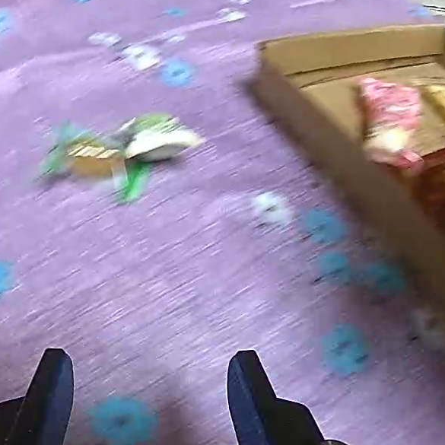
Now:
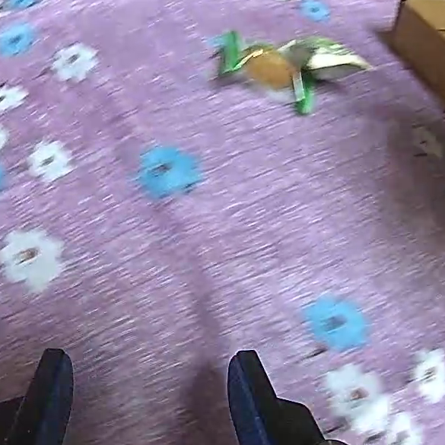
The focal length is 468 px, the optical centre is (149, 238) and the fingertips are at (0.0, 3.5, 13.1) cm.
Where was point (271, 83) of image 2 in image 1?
[98, 174]
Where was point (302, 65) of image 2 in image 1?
[120, 154]
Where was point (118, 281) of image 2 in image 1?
out of view
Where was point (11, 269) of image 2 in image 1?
out of view
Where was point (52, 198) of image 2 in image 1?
out of view
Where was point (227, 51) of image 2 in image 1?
[58, 145]
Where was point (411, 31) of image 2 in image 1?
[271, 82]
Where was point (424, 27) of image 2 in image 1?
[277, 77]
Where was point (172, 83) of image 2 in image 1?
[6, 186]
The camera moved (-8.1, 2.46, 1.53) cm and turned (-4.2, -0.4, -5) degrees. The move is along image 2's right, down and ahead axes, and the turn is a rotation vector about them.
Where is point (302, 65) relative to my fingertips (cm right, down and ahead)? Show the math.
Same point in image 1: (120, 154)
Lens distortion: too large to triangulate
Estimated depth ≈ 20.6 cm
Right of the camera ≈ 7.4 cm
Down from the camera ≈ -8.3 cm
From the fingertips = (right, down, depth) − fingertips = (7.4, -8.3, 20.6) − (0.0, 3.5, 13.1) = (7.4, -11.8, 7.5) cm
Between the fingers? no
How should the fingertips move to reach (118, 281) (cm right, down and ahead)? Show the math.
Same point in image 1: out of view, so can't triangulate
Estimated depth ≈ 16.2 cm
Right of the camera = (x − centre x) × depth / focal length = (118 − 149) × 16.2 / 468 = -1.1 cm
Down from the camera = (y − centre y) × depth / focal length = (281 − 238) × 16.2 / 468 = 1.5 cm
From the fingertips = (right, down, depth) − fingertips = (-1.1, 1.5, 16.2) − (0.0, 3.5, 13.1) = (-1.1, -2.0, 3.1) cm
Between the fingers? no
